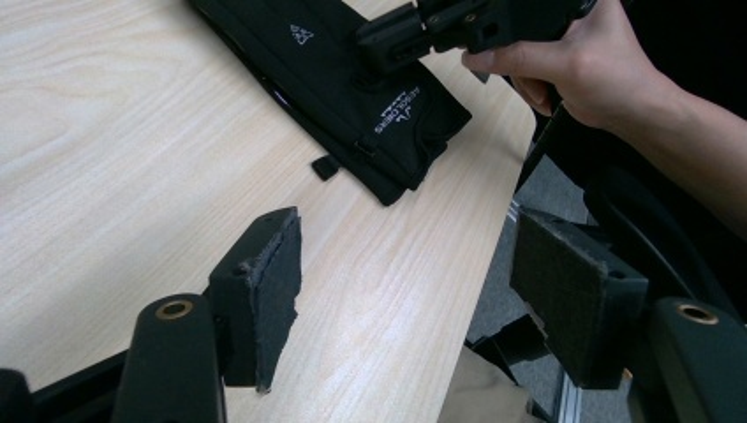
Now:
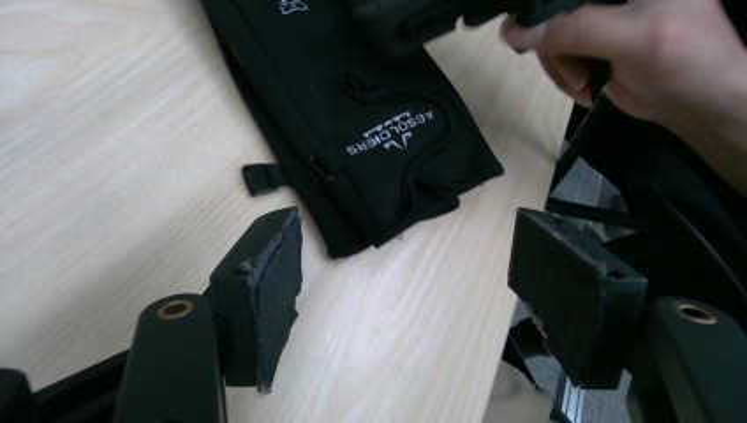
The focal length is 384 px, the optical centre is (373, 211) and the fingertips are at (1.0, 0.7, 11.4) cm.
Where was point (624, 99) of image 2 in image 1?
[575, 111]
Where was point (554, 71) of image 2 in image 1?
[520, 88]
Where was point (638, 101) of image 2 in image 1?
[582, 112]
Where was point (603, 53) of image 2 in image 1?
[538, 75]
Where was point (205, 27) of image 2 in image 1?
[230, 61]
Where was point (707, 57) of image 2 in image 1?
[620, 79]
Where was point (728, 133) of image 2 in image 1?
[655, 137]
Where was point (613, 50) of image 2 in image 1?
[545, 72]
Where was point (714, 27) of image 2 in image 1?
[626, 57]
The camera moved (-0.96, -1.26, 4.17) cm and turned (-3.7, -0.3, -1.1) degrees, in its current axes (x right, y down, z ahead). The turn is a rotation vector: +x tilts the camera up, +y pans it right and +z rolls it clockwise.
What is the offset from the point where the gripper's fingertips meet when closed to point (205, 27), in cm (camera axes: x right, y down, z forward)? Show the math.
Same point in image 1: (230, 61)
Lens distortion: too large to triangulate
Depth by eye ≈ 17.8 cm
Right of the camera = (x − centre x) × depth / focal length = (205 − 373) × 17.8 / 384 = -7.8 cm
Down from the camera = (y − centre y) × depth / focal length = (27 − 211) × 17.8 / 384 = -8.5 cm
From the fingertips = (right, down, depth) − fingertips = (-7.8, -8.5, 17.8) − (1.0, 0.7, 11.4) = (-8.8, -9.2, 6.4) cm
Between the fingers? no
